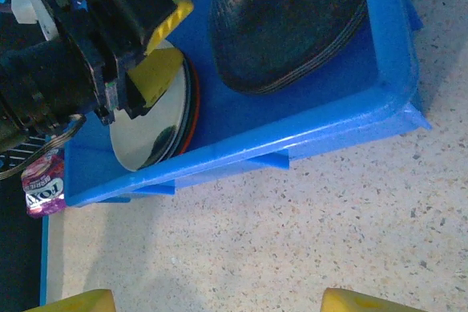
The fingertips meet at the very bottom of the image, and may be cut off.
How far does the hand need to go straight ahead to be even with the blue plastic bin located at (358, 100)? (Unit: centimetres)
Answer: 6.5
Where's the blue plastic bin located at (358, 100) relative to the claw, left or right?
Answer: right
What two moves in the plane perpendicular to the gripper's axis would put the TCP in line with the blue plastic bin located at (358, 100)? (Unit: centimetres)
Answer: 5.9 to the right and 4.7 up
